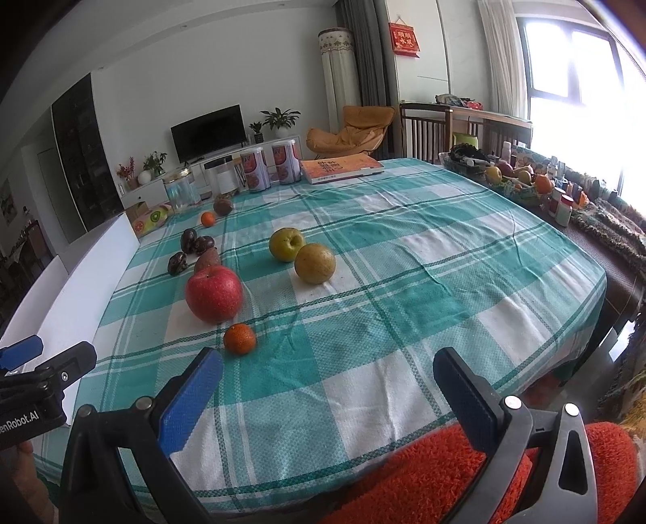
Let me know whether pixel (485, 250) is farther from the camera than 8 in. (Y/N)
Y
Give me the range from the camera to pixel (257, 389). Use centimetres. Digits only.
20
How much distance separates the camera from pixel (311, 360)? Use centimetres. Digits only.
22
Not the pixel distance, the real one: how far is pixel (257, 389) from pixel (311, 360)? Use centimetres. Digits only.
6
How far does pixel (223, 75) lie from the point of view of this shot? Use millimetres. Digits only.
1961
